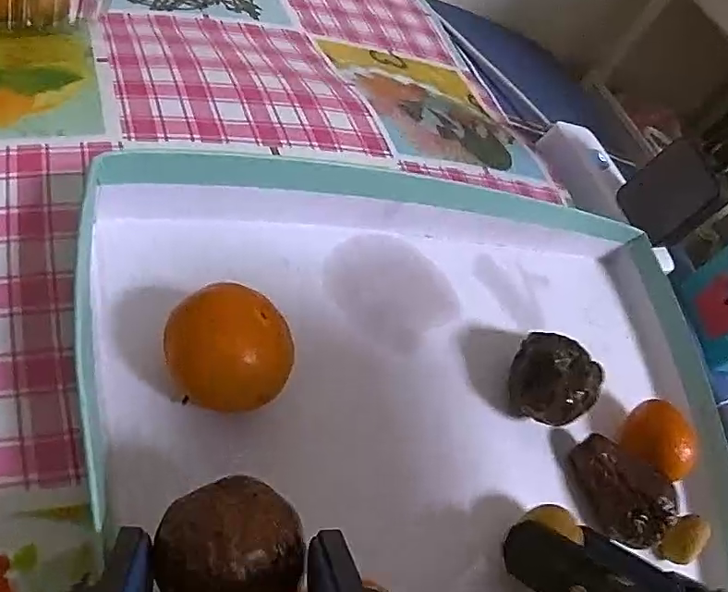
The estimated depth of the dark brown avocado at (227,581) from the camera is 9.4 centimetres.
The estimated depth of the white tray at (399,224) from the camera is 23.1 centimetres.
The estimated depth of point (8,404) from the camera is 13.2 centimetres.
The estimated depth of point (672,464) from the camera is 21.8 centimetres.
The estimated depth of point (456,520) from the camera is 17.8 centimetres.
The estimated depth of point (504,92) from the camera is 40.2 centimetres.
